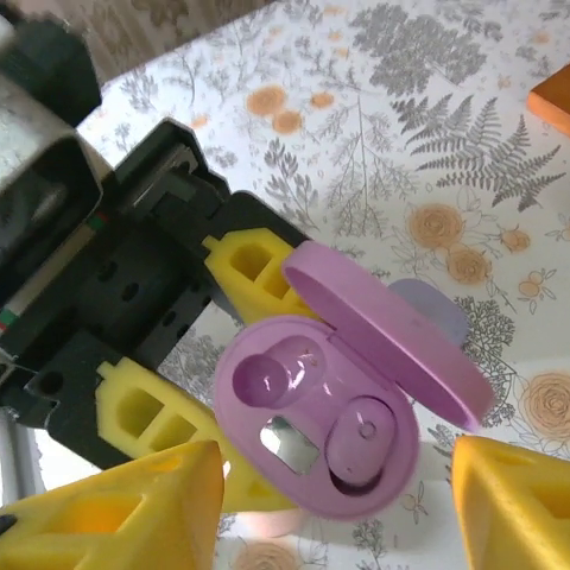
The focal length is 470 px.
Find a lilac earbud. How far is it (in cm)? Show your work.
Pixel: (361, 436)
Edge pixels: (342, 482), (377, 400)
Apparent span = sqrt((377 - 342)^2 + (482 - 400)^2) = 89 px
Physical span ≈ 2.2 cm
Depth = focal length * physical span / apparent span = 470 * 2.2 / 89 = 11.6 cm
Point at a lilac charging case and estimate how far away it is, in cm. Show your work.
Pixel: (314, 406)
Edge pixels: (255, 324), (417, 455)
Apparent span = sqrt((417 - 255)^2 + (455 - 324)^2) = 208 px
Physical span ≈ 5.5 cm
Depth = focal length * physical span / apparent span = 470 * 5.5 / 208 = 12.4 cm
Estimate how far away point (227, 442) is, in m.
0.12
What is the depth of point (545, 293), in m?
0.30
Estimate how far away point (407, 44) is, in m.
0.45
